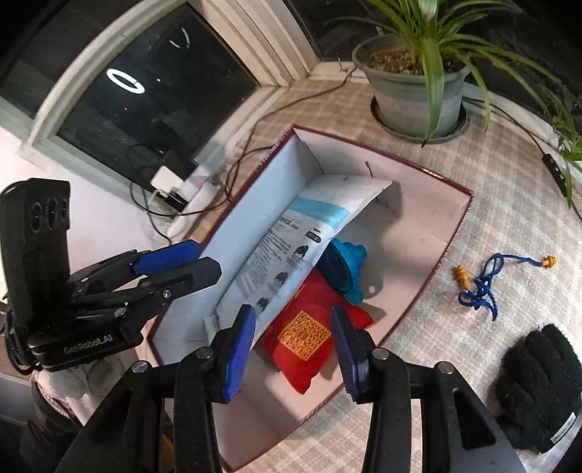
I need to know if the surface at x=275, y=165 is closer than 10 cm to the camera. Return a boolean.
false
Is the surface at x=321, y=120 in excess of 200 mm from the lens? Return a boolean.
true
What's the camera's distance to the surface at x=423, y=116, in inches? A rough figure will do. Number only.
8
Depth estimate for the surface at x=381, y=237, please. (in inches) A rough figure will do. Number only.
9
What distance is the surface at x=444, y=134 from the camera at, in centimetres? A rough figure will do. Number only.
22
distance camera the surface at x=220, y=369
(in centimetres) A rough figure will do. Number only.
7
